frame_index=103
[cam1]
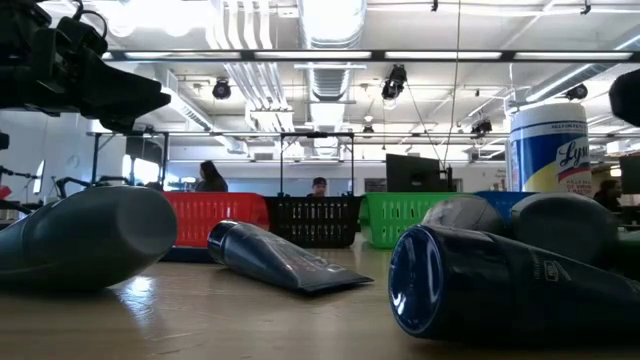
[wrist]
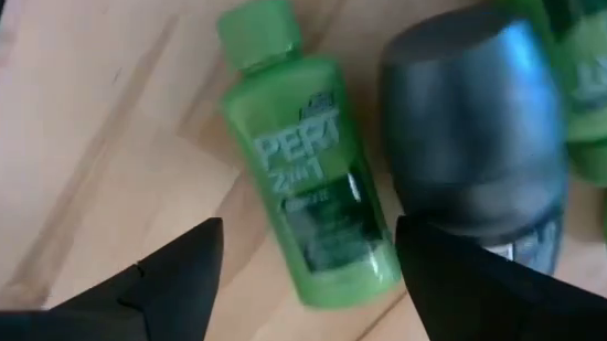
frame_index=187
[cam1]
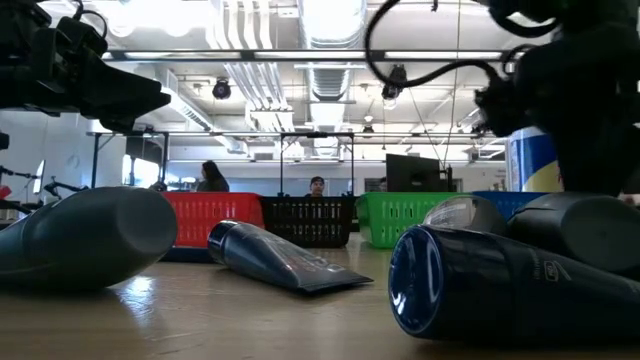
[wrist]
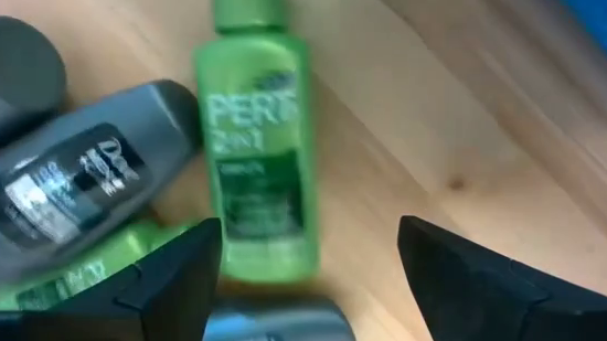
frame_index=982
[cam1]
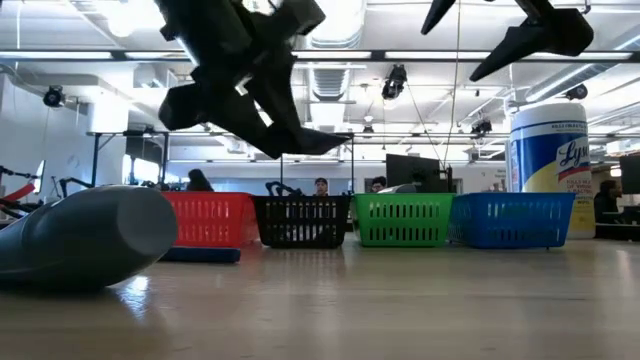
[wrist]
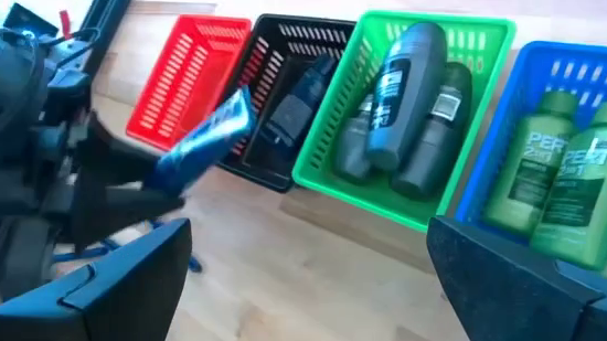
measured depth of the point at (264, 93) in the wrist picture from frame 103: 4 inches
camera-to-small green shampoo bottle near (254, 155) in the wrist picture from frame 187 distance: 4 inches
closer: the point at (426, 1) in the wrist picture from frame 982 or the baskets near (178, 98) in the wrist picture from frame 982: The point at (426, 1) in the wrist picture from frame 982
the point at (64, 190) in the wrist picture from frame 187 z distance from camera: 4 inches
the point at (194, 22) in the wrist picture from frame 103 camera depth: 4 inches
